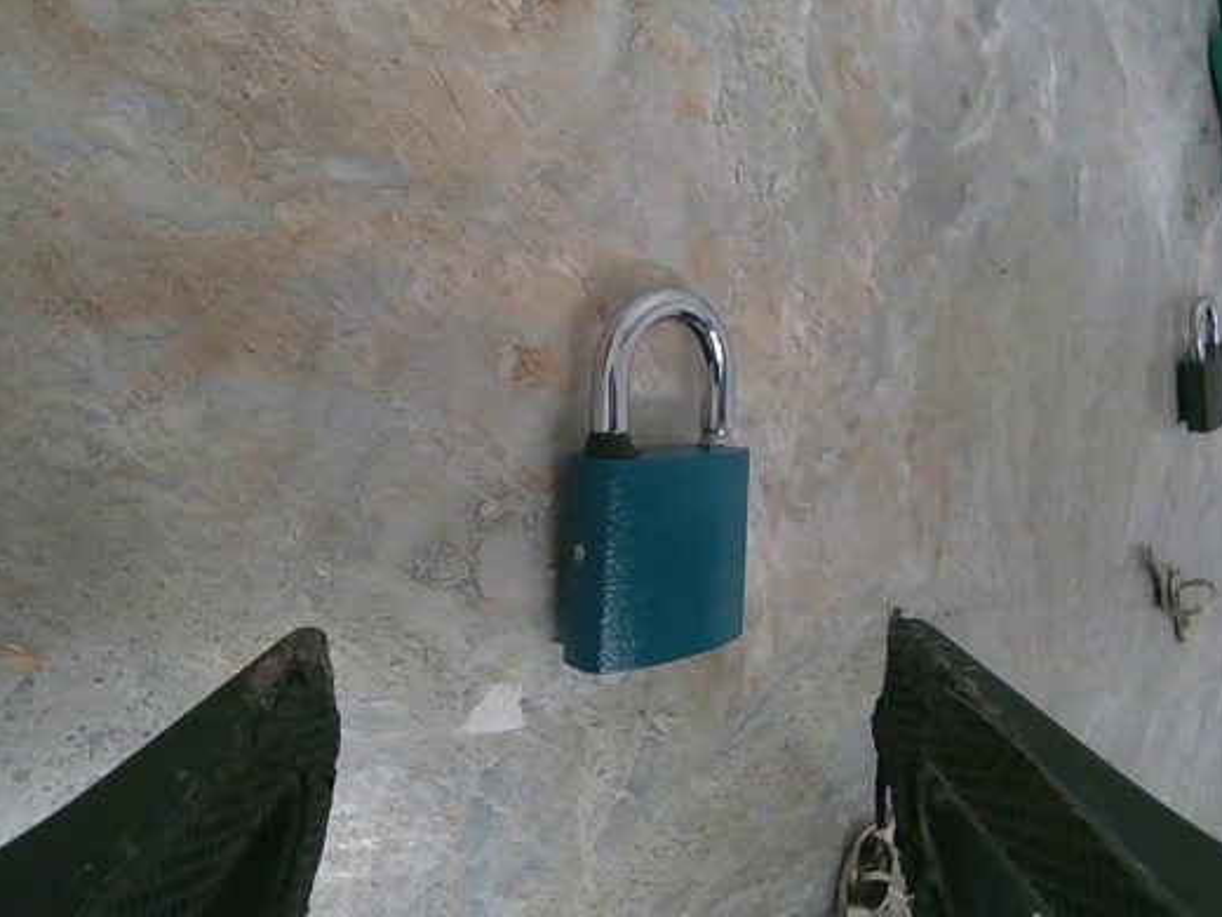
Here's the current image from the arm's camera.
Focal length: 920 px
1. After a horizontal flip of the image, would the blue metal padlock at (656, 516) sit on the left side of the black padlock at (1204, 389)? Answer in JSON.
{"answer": "no"}
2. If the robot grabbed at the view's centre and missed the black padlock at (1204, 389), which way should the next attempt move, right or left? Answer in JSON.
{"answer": "right"}
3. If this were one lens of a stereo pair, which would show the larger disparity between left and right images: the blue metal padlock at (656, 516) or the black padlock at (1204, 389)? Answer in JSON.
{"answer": "the blue metal padlock"}
